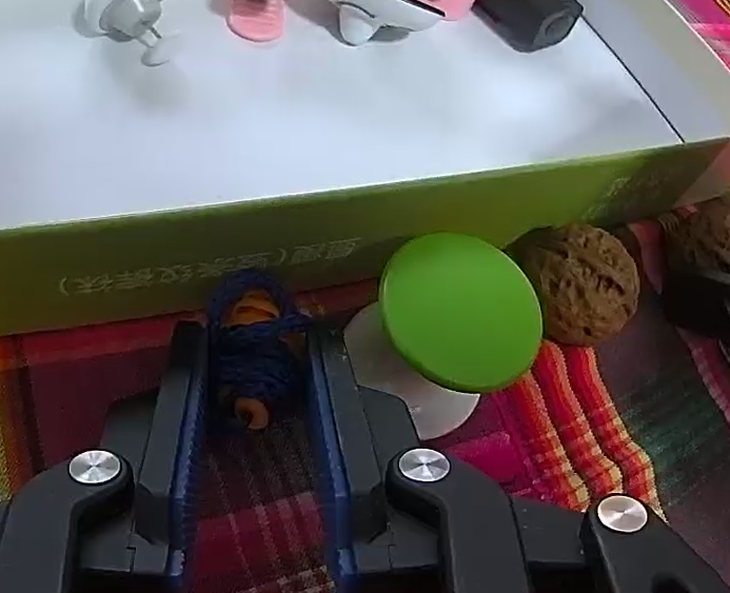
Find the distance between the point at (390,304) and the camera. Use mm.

About 116 millimeters

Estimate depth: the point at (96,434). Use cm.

About 11.6 centimeters

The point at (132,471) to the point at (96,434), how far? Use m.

About 0.040 meters

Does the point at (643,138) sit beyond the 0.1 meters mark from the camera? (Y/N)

Y

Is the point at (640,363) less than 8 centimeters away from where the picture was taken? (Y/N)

N

